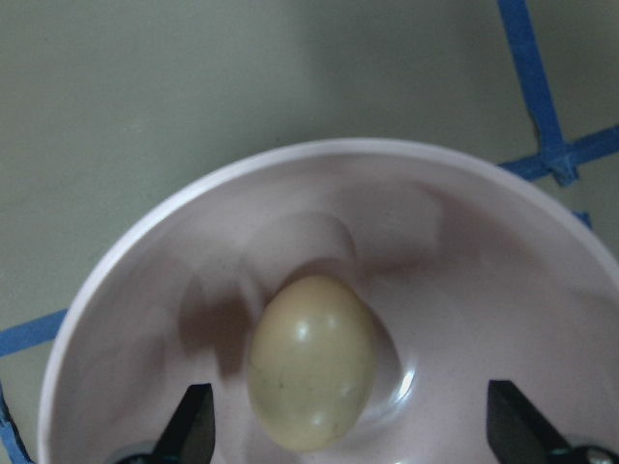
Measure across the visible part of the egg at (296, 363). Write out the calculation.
Physical size: about 4.2 cm
Edges: (249, 363), (375, 363)
Apparent size = 375 - 249 = 126 px
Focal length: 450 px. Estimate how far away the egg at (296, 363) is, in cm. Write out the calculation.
Distance = focal length * physical size / apparent size = 450 * 4.2 / 126 = 15.0 cm
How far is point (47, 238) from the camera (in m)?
0.17
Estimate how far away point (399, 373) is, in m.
0.17
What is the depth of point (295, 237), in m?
0.16
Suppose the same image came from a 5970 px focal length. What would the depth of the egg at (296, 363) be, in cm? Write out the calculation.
Distance = focal length * physical size / apparent size = 5970 * 4.2 / 126 = 199.0 cm
